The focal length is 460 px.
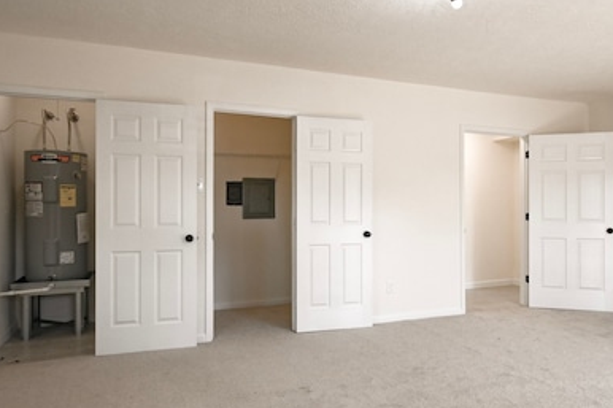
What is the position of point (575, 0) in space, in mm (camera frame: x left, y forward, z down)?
(-1719, 2790, -1296)

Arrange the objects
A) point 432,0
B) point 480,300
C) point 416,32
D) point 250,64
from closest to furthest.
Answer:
point 432,0
point 416,32
point 250,64
point 480,300

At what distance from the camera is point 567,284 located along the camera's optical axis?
499 centimetres

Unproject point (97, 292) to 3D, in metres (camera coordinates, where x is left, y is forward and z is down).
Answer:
(1.62, 3.75, 0.70)

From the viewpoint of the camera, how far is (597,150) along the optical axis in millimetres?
4942

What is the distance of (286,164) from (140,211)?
2170mm

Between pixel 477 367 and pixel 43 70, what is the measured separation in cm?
401

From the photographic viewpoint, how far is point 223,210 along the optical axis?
18.1 feet

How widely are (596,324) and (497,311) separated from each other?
98 cm

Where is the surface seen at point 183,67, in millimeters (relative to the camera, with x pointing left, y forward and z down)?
(1042, 4077, -1174)

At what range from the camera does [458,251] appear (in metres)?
4.90

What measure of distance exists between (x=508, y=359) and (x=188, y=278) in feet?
8.75

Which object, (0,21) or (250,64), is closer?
(0,21)

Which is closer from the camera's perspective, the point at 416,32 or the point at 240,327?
the point at 416,32

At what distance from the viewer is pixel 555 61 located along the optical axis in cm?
395

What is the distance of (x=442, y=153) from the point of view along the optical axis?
16.0ft

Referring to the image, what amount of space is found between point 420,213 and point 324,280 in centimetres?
127

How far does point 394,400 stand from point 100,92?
10.7ft

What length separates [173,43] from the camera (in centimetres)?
380

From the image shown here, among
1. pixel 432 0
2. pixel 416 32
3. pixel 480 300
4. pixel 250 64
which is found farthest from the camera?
pixel 480 300

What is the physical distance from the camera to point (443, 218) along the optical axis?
15.9ft

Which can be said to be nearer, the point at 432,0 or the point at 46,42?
the point at 432,0

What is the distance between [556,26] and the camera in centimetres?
320
